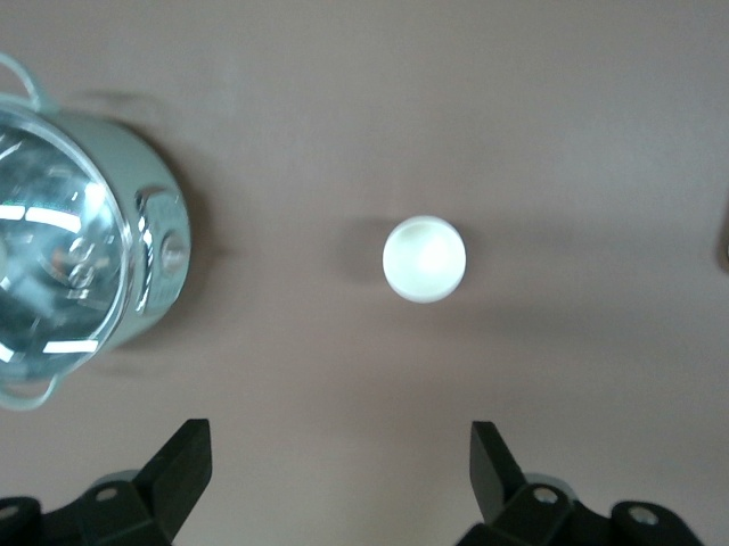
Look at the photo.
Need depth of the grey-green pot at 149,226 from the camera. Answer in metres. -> Close to 0.388 m.
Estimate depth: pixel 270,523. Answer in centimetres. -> Maybe 57.9 cm.
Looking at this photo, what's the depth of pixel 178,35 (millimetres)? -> Roughly 452 mm from the viewpoint.
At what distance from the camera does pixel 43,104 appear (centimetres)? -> That's 36.4 cm.
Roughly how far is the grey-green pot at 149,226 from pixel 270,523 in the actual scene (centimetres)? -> Best guess: 42.2 cm.
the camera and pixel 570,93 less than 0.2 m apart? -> No
